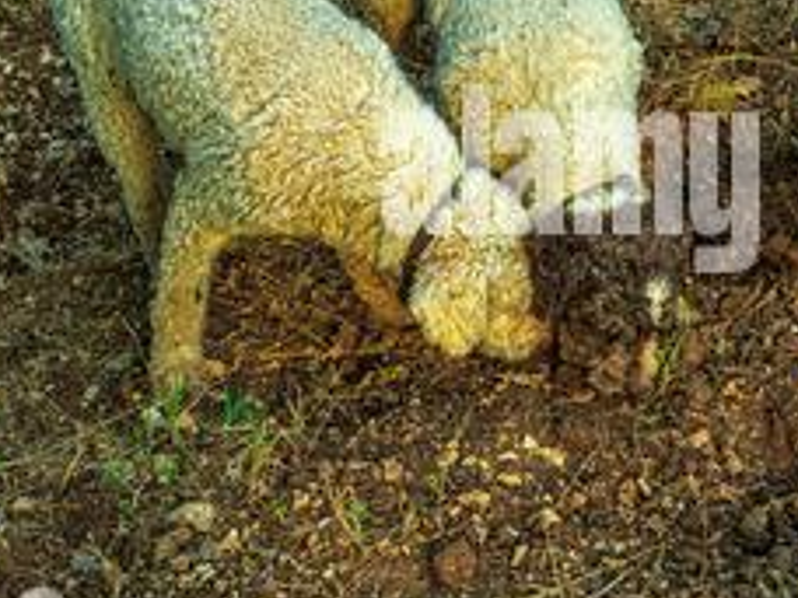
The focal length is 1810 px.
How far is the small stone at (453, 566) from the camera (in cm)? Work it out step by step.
Edge pixels: (454, 536), (454, 590)
Actual size ≈ 10.9 cm
Size in pixels = 590 - 536 = 54 px
Depth = focal length × actual size / size in pixels = 1810 × 10.9 / 54 = 365.4 cm
